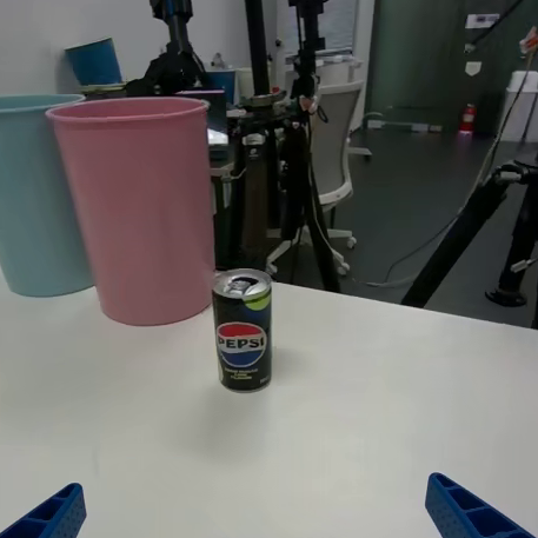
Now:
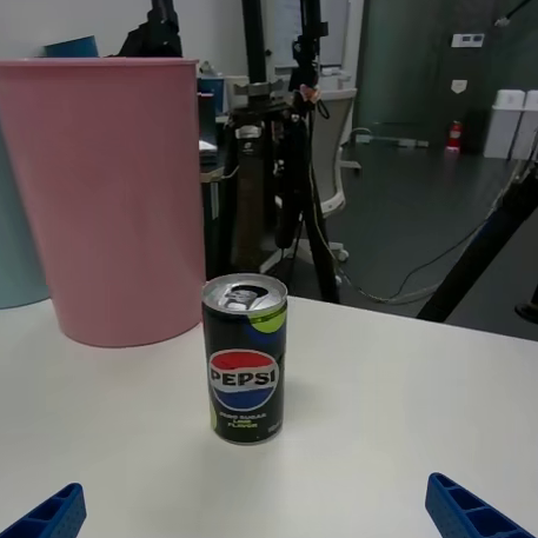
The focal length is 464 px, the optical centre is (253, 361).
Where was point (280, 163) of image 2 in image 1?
[284, 163]
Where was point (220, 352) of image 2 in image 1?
[224, 324]
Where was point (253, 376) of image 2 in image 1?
[248, 341]
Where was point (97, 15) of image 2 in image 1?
[113, 16]
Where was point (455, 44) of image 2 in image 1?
[469, 25]
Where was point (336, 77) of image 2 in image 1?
[346, 63]
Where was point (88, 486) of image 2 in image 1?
[133, 419]
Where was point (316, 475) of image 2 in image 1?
[293, 412]
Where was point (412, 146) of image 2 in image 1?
[425, 131]
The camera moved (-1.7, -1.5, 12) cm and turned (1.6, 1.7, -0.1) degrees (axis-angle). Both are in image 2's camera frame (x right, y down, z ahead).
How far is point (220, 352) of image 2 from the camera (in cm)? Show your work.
In image 1: (224, 324)
Lens distortion: small
Without the rotation = (224, 324) rotated by (-1.6, -1.7, 0.1) degrees = (210, 337)
Shift in y = 337 - 352 = -15 px
Pixels from centre = 337 - 361 = -24 px
Depth = (focal length * move down - pixels from centre * move ahead) / shift = (464 * (-1.5) - (-24) * 12) / (-15) = (-696 - (-288)) / (-15) = -408 / (-15) = 27.2 cm
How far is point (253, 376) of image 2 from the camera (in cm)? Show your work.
In image 1: (248, 341)
Lens distortion: small
Without the rotation = (248, 341) rotated by (-1.6, -1.7, 0.1) degrees = (234, 354)
Shift in y = 354 - 376 = -22 px
Pixels from centre = 354 - 361 = -7 px
Depth = (focal length * move down - pixels from centre * move ahead) / shift = (464 * (-1.5) - (-7) * 12) / (-22) = (-696 - (-84)) / (-22) = -612 / (-22) = 27.8 cm
